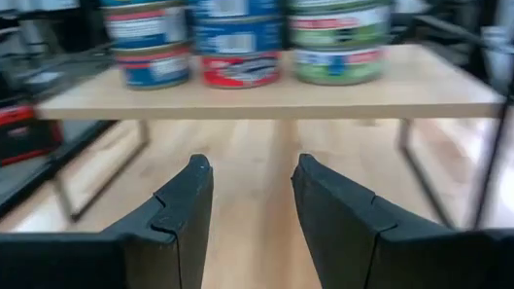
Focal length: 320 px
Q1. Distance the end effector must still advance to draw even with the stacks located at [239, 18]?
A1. 222 millimetres

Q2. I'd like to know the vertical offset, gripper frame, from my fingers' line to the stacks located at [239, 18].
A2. 42 millimetres up

